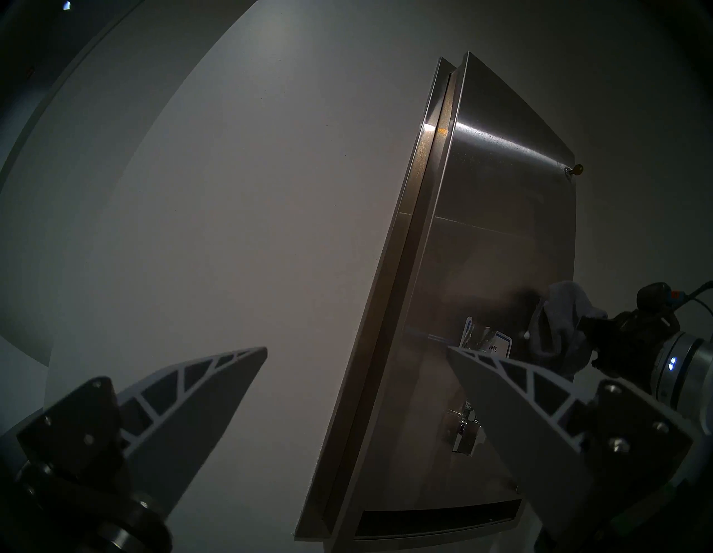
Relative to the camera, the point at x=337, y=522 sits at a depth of 22 centimeters.
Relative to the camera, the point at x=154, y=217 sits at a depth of 23 centimeters.
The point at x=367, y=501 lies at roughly 23 centimeters from the camera.
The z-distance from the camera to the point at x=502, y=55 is 50 centimeters.
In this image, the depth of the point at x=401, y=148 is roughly 35 centimeters.
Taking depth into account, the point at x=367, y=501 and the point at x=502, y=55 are 82 centimeters apart.
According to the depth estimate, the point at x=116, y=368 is 20 centimeters from the camera.
